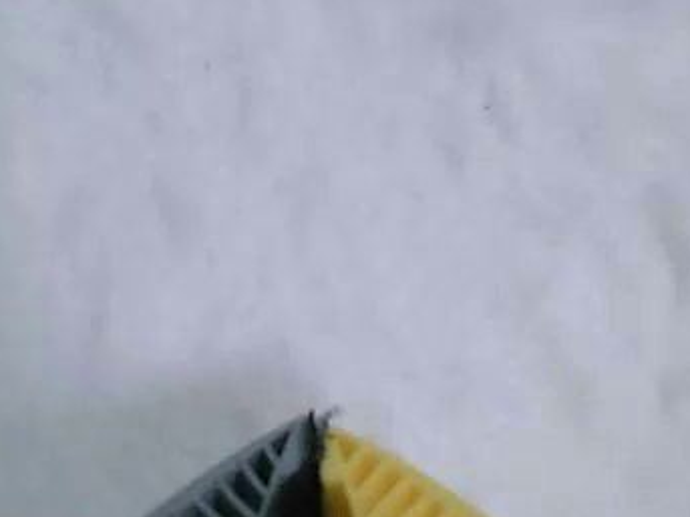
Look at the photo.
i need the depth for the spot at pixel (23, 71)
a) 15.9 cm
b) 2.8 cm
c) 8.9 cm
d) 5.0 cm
a) 15.9 cm
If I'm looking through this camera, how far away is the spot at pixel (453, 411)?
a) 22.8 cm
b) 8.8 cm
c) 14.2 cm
c) 14.2 cm
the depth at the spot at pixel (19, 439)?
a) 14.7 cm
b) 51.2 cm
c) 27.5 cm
a) 14.7 cm
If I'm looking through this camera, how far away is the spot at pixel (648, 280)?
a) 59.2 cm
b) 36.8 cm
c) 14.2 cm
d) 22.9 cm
c) 14.2 cm
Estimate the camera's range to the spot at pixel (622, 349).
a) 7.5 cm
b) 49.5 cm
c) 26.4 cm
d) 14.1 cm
d) 14.1 cm
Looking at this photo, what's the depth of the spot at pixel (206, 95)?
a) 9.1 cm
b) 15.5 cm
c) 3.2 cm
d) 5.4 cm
b) 15.5 cm
